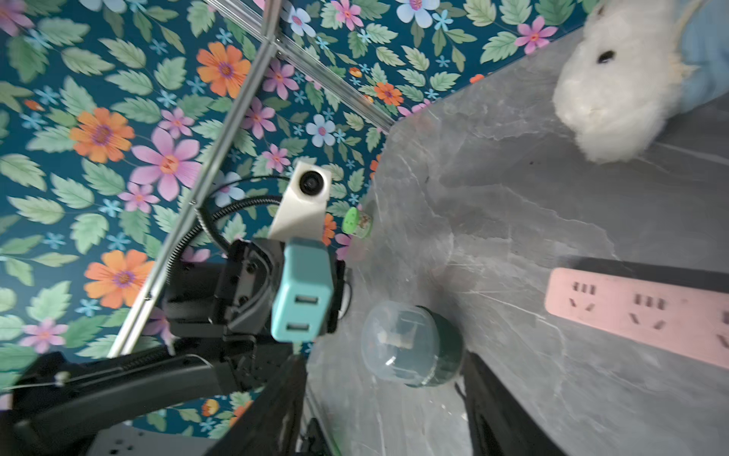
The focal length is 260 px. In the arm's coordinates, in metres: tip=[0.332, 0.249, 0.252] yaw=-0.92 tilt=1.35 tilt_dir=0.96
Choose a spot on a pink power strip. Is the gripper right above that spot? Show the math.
Pink power strip: at (677, 319)
Where the gripper would land: (617, 423)
Offset right in the picture ≈ 0.071 m
Offset up in the picture ≈ 0.048 m
Picture right, in the arm's axes = (cos(yaw), sin(yaw)) = (cos(-0.92), sin(-0.92)) = (0.606, -0.796)
Picture up, in the arm's axes = (-sin(yaw), cos(yaw)) = (0.796, 0.606)
Move = offset right × picture right + offset up × picture up = 0.071 × (0.606, -0.796) + 0.048 × (0.796, 0.606) = (0.081, -0.027) m
Target = tip + move = (0.332, 0.249) + (0.081, -0.027) = (0.413, 0.222) m
Length of the move = √(0.081² + (-0.027)²) = 0.085 m
Lined up (within 0.02 m)? 0.085 ≥ 0.02, so no
